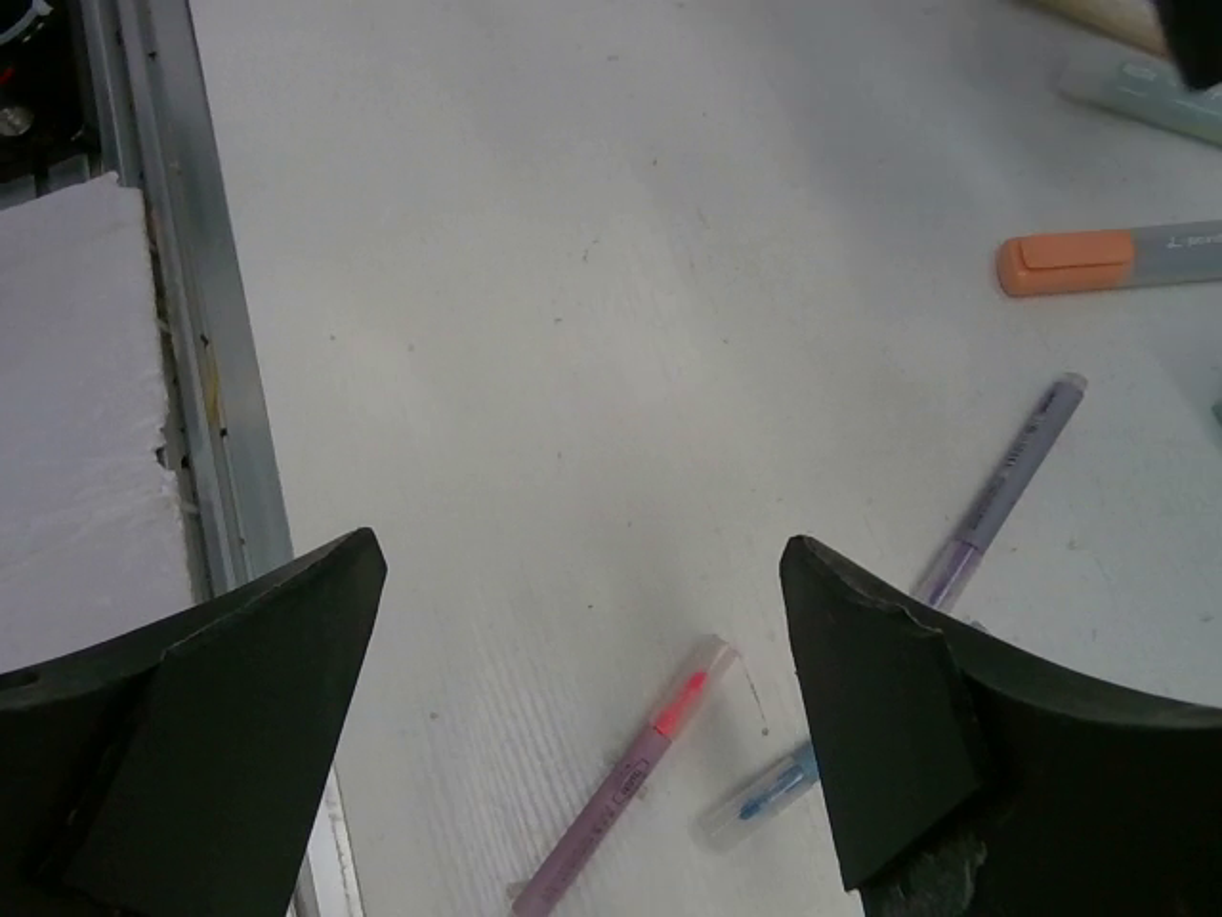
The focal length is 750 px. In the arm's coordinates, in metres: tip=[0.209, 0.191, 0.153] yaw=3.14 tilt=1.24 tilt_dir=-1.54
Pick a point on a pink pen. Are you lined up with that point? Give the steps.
Pink pen: pixel (715, 654)
Spot straight below the gripper: (629, 640)
Gap right in the image ≈ 0.032 m
Gap up in the image ≈ -0.006 m
Image right, in the arm's axes = (cos(yaw), sin(yaw)) = (cos(3.14), sin(3.14)) = (-1.000, 0.002)
Image up, in the arm's axes = (-sin(yaw), cos(yaw)) = (-0.002, -1.000)
Move = gap right · image right + gap up · image up = 0.032 · (-1.000, 0.002) + (-0.006) · (-0.002, -1.000) = (-0.032, 0.006) m
Goal = tip + move = (0.209, 0.191) + (-0.032, 0.006) = (0.177, 0.197) m
Length of the move = √((-0.032)² + 0.006²) = 0.033 m
Lined up (within 0.02 m)? 0.033 ≥ 0.02, so no
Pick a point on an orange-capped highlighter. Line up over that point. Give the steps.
Orange-capped highlighter: pixel (1152, 256)
Spot straight below the gripper: (629, 640)
Gap right in the image ≈ 0.206 m
Gap up in the image ≈ 0.140 m
Image right, in the arm's axes = (cos(yaw), sin(yaw)) = (cos(3.14), sin(3.14)) = (-1.000, 0.002)
Image up, in the arm's axes = (-sin(yaw), cos(yaw)) = (-0.002, -1.000)
Move = gap right · image right + gap up · image up = 0.206 · (-1.000, 0.002) + 0.140 · (-0.002, -1.000) = (-0.206, -0.140) m
Goal = tip + move = (0.209, 0.191) + (-0.206, -0.140) = (0.003, 0.051) m
Length of the move = √((-0.206)² + (-0.140)²) = 0.249 m
Lined up before the move (within 0.02 m)? 0.249 ≥ 0.02, so no
